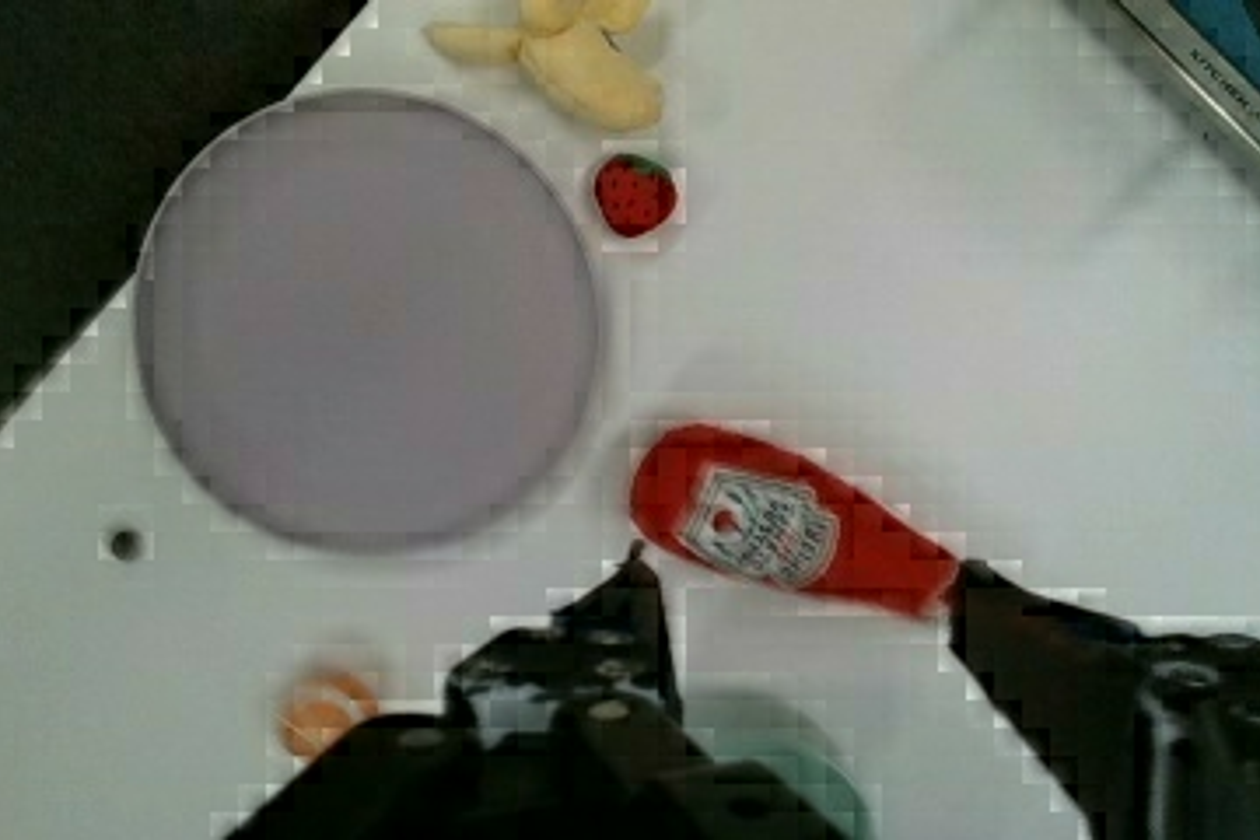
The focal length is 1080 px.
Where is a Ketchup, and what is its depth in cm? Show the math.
Position in the image: (782, 526)
Opposite edges: (771, 585), (816, 464)
Size in the image = sqrt((816 - 771)^2 + (585 - 464)^2) = 129 px
True size: about 6.7 cm
Distance = focal length * true size / size in the image = 1080 * 6.7 / 129 = 56.1 cm
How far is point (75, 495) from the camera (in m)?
0.56
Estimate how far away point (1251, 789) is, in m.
0.10
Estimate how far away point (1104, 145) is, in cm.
60.3
